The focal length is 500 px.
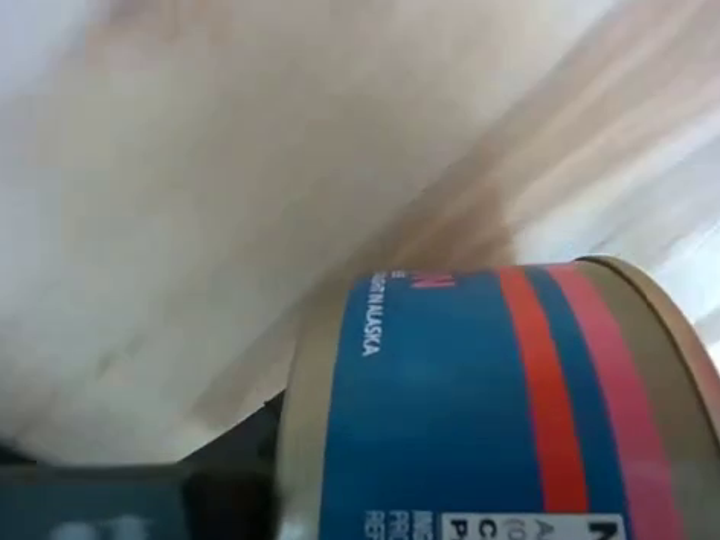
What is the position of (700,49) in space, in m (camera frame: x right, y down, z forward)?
(0.065, -0.042, 0.088)

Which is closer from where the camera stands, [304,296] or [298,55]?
[298,55]

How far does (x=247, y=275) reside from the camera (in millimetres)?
100

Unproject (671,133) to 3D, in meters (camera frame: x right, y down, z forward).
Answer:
(0.064, -0.028, 0.096)

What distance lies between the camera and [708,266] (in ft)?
0.38

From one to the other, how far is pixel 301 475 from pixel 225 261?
0.179ft

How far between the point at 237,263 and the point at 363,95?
4.0 cm

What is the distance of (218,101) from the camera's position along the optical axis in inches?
3.24

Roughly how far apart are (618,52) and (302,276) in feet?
0.24

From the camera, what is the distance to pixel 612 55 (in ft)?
0.28

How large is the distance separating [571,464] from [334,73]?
0.222 feet

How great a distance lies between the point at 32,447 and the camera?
0.12 meters

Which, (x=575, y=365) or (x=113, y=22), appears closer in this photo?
(x=575, y=365)

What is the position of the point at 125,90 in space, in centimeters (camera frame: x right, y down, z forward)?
(-3.6, -2.8, 8.0)

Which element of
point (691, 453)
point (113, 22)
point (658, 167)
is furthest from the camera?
point (658, 167)

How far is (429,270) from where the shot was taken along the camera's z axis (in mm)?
105

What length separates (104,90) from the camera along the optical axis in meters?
0.08

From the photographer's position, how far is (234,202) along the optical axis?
0.09 meters

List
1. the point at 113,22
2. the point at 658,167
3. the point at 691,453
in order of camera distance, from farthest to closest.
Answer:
1. the point at 658,167
2. the point at 113,22
3. the point at 691,453

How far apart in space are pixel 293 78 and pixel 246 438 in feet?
0.18

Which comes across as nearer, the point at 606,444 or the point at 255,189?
the point at 606,444

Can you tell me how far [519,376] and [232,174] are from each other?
0.06 meters

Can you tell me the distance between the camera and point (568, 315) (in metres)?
0.06
